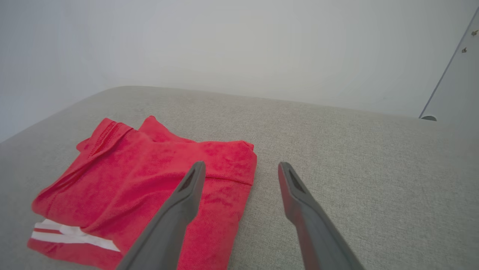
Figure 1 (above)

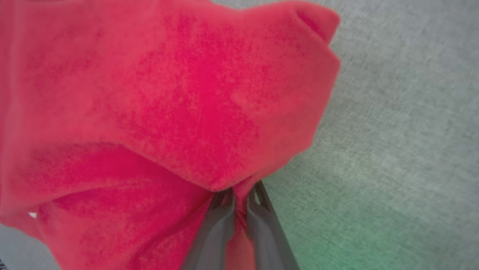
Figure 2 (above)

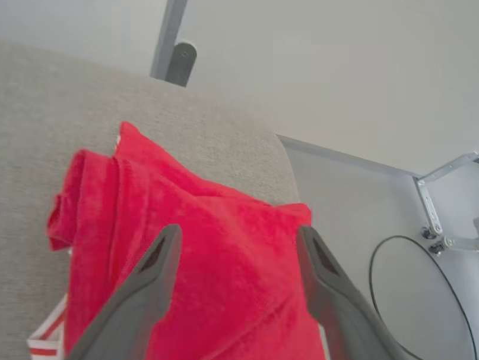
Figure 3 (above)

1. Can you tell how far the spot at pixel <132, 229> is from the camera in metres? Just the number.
0.178
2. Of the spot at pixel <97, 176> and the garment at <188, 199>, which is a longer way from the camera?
garment at <188, 199>
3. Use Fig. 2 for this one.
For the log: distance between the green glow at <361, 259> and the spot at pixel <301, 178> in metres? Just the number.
0.044
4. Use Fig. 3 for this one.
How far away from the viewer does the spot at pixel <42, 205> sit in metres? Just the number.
0.212
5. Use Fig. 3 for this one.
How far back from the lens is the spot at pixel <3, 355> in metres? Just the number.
0.165
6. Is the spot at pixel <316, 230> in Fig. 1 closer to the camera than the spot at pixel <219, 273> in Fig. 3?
yes
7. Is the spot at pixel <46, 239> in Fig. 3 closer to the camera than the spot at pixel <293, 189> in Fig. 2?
no
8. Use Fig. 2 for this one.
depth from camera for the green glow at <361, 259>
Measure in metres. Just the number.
0.091
